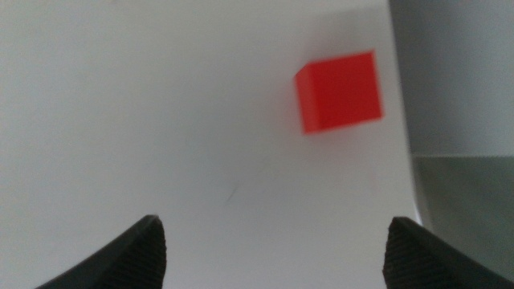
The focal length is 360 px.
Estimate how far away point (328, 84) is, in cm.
25.3
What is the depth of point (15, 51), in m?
0.28
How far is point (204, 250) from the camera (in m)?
0.29
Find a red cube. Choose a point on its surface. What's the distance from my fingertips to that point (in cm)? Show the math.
Where the fingertips would meet: at (274, 244), depth ≈ 11.9 cm
Red cube: at (336, 80), depth ≈ 25.4 cm
Ahead = object depth - fingertip depth = 25.4 - 11.9 = 13.5 cm
Right of the fingertips ≈ 5.2 cm
Down from the fingertips ≈ -7.8 cm
Distance = √(ahead² + right² + down²) = √(13.5² + 5.2² + (-7.8)²) = 16.4 cm
